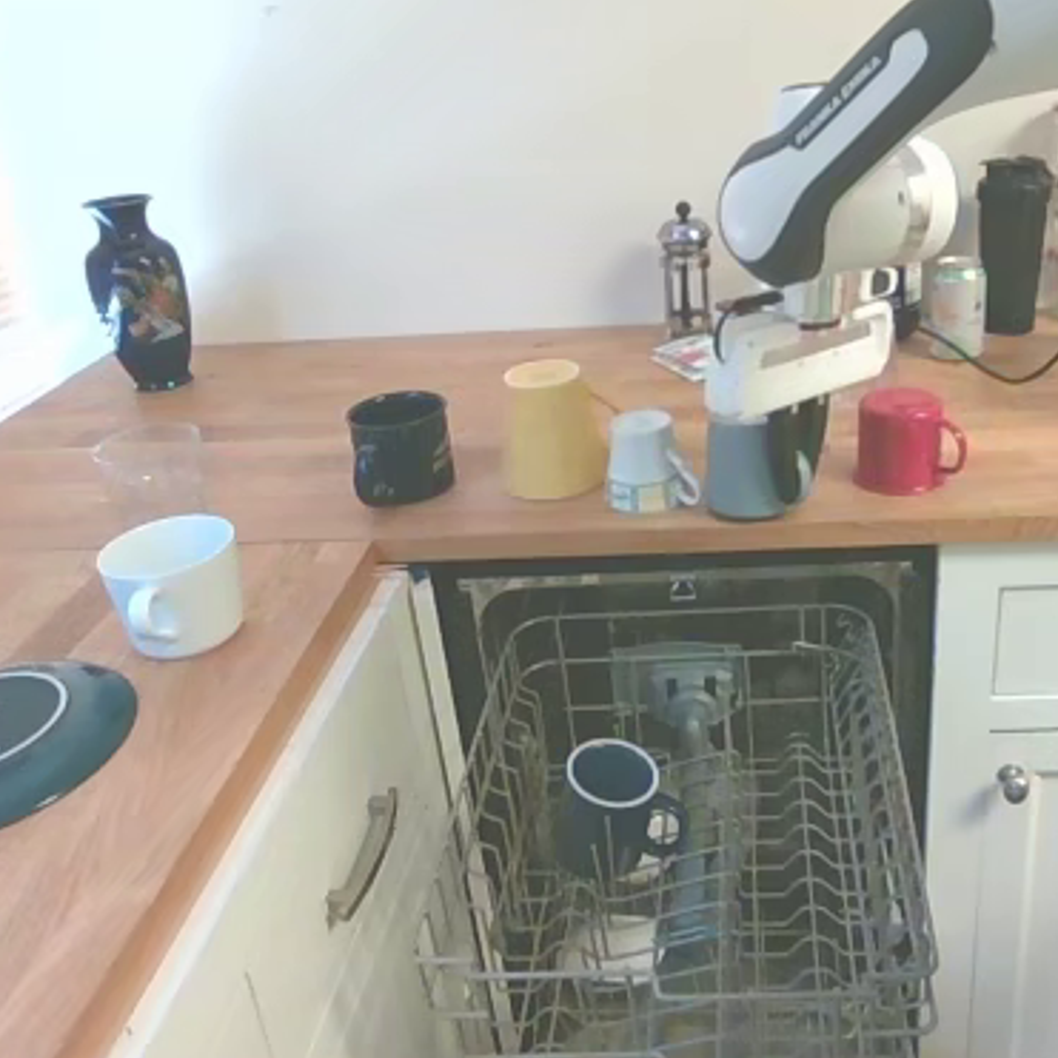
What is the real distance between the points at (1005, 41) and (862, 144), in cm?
10.1
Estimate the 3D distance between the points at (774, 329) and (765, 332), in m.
0.010
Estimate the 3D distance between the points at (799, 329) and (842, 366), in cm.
7.3
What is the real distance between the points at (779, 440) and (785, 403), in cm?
4.2
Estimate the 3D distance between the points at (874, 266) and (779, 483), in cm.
25.4
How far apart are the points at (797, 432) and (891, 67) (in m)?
0.371
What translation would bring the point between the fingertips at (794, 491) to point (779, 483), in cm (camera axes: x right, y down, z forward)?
-1.4, -0.8, -0.7
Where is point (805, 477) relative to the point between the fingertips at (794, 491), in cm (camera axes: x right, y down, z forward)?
0.9, -1.3, -1.2
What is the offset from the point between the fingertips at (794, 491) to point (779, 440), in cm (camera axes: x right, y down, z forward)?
-1.6, -4.6, -3.1
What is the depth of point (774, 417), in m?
0.976
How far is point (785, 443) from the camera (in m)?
0.979
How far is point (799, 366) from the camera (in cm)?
93.9
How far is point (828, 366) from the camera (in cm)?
96.4
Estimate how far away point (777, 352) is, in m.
0.919
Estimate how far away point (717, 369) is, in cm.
90.5
